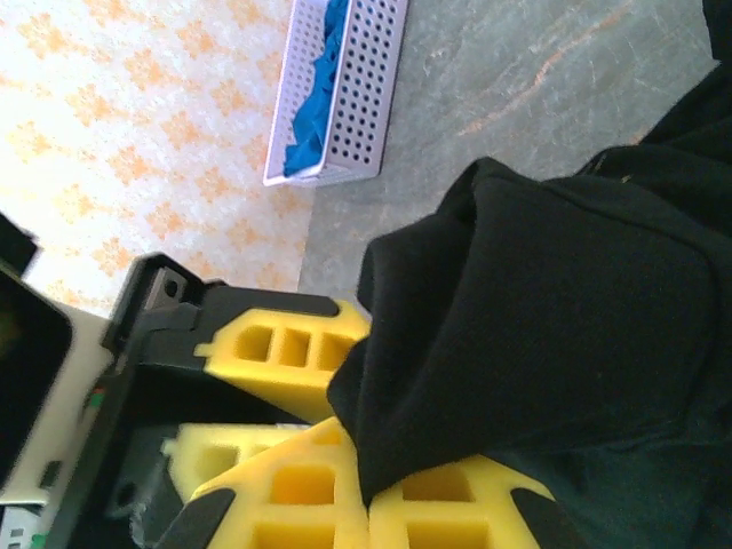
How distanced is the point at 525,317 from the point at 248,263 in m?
0.731

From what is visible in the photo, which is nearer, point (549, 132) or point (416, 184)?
point (549, 132)

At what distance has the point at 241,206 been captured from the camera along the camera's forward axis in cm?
75.2

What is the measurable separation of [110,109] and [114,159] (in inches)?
2.81

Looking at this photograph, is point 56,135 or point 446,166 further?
point 56,135

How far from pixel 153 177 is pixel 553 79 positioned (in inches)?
22.88

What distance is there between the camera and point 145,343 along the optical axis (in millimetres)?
126

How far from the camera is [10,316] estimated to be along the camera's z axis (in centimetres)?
9.7

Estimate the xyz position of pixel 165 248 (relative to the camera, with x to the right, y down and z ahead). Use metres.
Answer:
(-0.325, -0.035, 0.704)

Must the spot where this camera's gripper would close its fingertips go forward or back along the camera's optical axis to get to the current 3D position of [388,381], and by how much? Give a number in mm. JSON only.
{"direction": "back", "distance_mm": 18}

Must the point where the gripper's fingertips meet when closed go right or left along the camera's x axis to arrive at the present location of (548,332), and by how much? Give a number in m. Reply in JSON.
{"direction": "right", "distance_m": 0.032}

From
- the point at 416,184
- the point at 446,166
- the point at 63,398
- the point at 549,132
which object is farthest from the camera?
the point at 416,184

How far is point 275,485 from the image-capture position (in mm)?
67

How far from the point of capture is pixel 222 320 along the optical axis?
12.6 centimetres

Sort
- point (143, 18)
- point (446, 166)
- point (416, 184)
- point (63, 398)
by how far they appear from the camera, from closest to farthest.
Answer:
point (63, 398) < point (446, 166) < point (416, 184) < point (143, 18)

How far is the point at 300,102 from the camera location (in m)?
0.745

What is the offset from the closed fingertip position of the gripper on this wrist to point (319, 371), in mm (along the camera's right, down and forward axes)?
(-14, -9, 23)

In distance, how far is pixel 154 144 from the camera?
677mm

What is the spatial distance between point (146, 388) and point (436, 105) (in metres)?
0.436

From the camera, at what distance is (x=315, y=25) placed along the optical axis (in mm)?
744

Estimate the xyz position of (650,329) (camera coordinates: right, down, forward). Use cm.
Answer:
(5.7, 1.2, 9.0)

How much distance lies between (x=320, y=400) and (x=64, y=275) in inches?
26.50

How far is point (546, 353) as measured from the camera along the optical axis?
80mm

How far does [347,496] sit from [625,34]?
354mm

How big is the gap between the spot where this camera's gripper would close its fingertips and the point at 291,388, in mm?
34

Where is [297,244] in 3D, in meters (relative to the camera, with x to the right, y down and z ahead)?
(-0.131, -0.048, 0.809)

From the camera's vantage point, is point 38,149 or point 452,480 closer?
point 452,480
